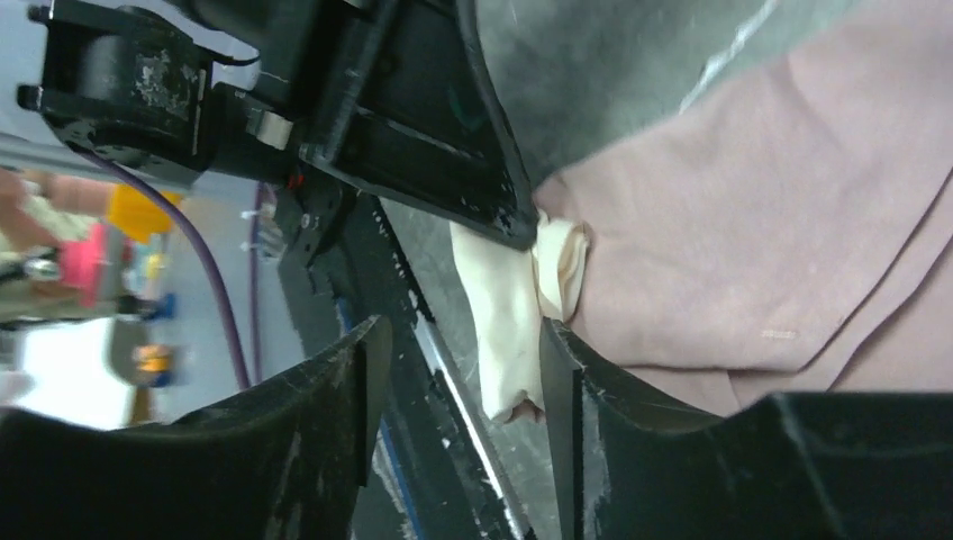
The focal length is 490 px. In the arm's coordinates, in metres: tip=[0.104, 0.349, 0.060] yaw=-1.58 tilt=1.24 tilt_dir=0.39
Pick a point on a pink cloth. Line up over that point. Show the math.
Pink cloth: at (765, 210)
Going straight down, the gripper lands at: (573, 334)
Error right in the picture ≈ 0.069 m
Error up in the picture ≈ 0.033 m
Picture right, in the arm's axes = (cos(yaw), sin(yaw)) = (cos(-1.58), sin(-1.58)) = (-0.009, -1.000)
Picture up, in the arm's axes = (-sin(yaw), cos(yaw)) = (1.000, -0.009)
Move = error right × picture right + error up × picture up = 0.069 × (-0.009, -1.000) + 0.033 × (1.000, -0.009) = (0.032, -0.069) m
Goal = tip + move = (0.104, 0.349) + (0.032, -0.069) = (0.136, 0.280) m
Distance to move = √(0.032² + (-0.069)²) = 0.076 m
Lined up to begin with (within 0.02 m)? 0.076 ≥ 0.02, so no
